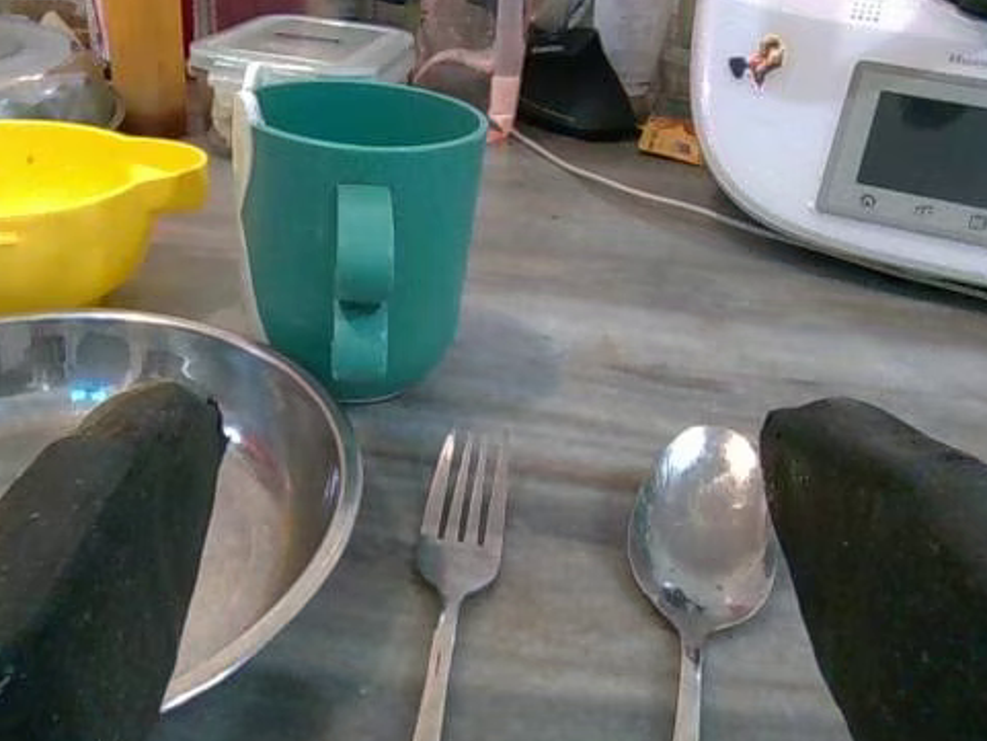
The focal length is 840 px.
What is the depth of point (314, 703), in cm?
18.8
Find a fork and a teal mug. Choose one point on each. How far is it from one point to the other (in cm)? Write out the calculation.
Fork: pixel (458, 553), depth ≈ 23.0 cm
Teal mug: pixel (353, 173), depth ≈ 23.3 cm
Difference across the image ≈ 10.9 cm
Depth difference = 23.3 − 23.0 = 0.3 cm
Straight-line distance = √(difference across the image² + depth difference²) = √(10.9² + 0.3²) = 10.9 cm
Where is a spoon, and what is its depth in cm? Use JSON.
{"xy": [700, 553], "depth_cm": 22.3}
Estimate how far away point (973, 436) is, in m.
0.308
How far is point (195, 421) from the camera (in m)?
0.093
